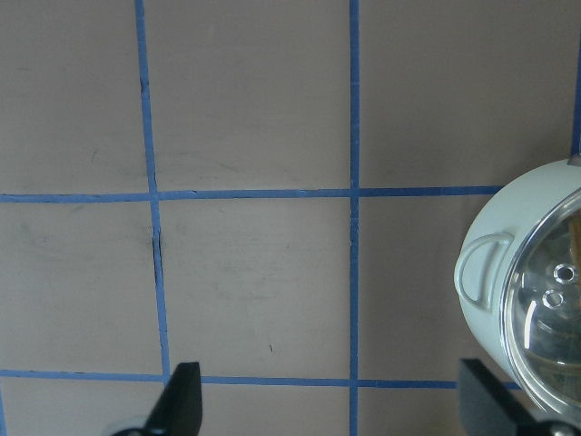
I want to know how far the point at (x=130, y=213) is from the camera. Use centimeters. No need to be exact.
51 cm.

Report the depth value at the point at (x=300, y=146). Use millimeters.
Its depth is about 481 mm.

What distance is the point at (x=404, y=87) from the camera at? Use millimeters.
About 462 mm from the camera.

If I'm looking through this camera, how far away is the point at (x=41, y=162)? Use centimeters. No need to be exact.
Roughly 51 cm.

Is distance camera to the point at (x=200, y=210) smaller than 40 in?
Yes

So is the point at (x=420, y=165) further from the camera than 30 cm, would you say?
Yes

